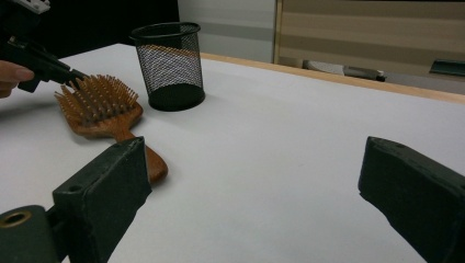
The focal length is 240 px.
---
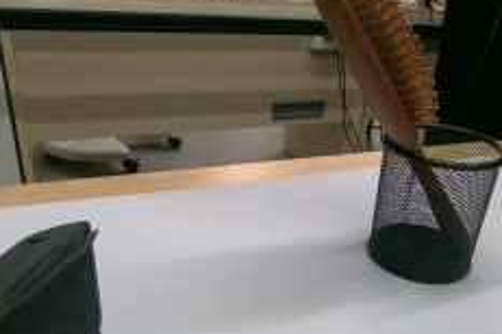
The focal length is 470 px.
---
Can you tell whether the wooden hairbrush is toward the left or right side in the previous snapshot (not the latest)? Left
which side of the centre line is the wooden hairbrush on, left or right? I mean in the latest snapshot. Right
